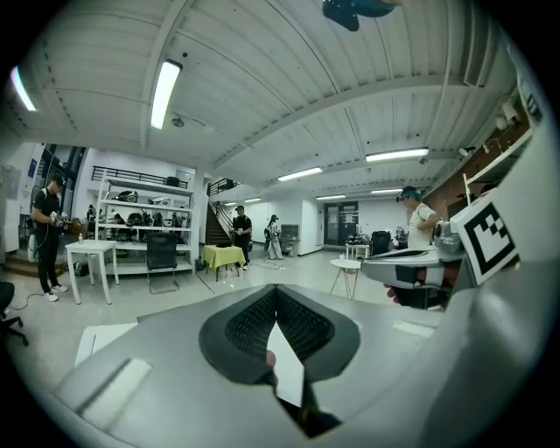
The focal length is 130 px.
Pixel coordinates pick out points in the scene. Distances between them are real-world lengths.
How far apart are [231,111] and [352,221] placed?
19.436 feet

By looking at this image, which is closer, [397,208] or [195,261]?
[195,261]

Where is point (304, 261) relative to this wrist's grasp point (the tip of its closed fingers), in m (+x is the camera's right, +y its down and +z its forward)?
(0.975, 1.339, 4.333)

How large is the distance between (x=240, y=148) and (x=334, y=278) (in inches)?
145.01

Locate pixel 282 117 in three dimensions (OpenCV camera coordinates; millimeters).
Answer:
(103, -1699, 1826)

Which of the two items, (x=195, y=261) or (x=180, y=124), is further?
(x=195, y=261)

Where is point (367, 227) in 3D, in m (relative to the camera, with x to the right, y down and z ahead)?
(4.010, 0.247, 5.127)

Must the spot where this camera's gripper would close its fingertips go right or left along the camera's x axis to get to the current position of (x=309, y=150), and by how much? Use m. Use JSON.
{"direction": "right", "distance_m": 0.747}

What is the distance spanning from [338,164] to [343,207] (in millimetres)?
3040

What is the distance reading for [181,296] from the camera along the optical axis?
5.296ft

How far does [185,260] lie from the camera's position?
113.10 inches

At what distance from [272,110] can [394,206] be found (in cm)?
598.1

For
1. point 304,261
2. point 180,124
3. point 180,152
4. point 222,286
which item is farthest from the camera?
point 304,261

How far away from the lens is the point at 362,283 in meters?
2.389

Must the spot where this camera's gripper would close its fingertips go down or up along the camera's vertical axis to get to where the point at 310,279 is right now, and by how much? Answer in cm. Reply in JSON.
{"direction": "down", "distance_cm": 126.5}

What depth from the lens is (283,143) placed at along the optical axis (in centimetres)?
255.1

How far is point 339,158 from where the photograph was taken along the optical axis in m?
2.929

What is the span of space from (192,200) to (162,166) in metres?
5.893

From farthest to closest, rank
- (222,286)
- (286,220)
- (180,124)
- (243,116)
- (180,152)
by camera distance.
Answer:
1. (286,220)
2. (180,152)
3. (222,286)
4. (243,116)
5. (180,124)

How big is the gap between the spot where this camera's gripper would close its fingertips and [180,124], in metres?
2.320

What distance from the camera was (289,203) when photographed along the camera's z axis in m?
5.560

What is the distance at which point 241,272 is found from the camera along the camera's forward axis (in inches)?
119.73

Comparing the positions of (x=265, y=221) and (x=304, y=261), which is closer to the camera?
(x=304, y=261)

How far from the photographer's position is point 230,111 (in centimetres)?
165.7

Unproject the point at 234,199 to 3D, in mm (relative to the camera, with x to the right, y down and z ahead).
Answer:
(-1950, -1048, 5941)

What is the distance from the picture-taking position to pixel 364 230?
5175mm

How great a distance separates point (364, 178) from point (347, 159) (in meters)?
1.493
